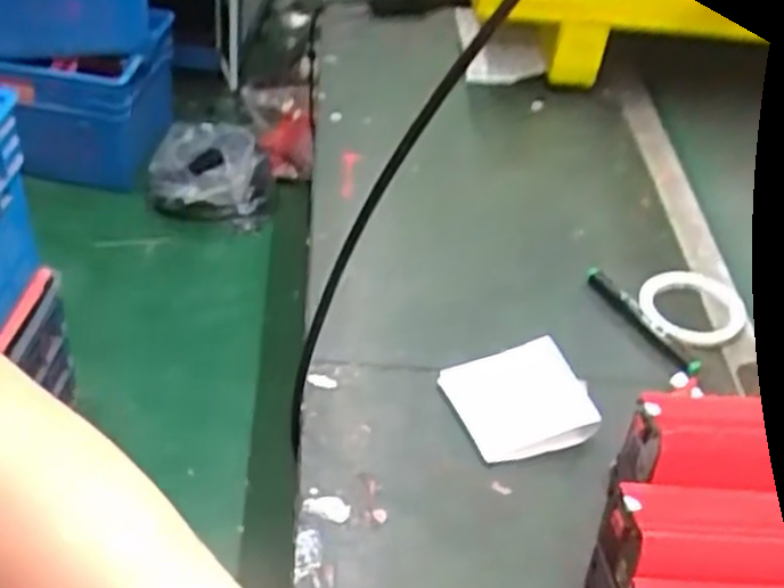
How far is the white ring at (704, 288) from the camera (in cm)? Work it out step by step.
Opposite edges: (643, 283), (741, 332)
Physical size ≈ 10.5 cm
Size in pixels = √((741 − 643)² + (332 − 283)²) = 110 px
Focal length ≈ 910 px
Depth = focal length × physical size / size in pixels = 910 × 10.5 / 110 = 86.9 cm
